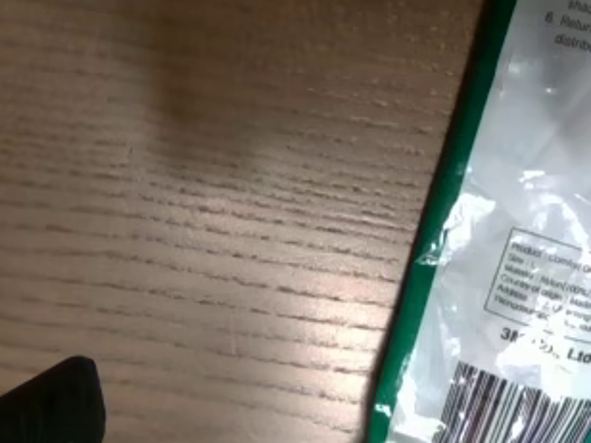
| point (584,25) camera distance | 11.4 cm |
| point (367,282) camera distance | 15.0 cm |
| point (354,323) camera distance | 15.5 cm |
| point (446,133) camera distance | 13.3 cm |
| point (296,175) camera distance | 14.0 cm |
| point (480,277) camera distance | 13.9 cm |
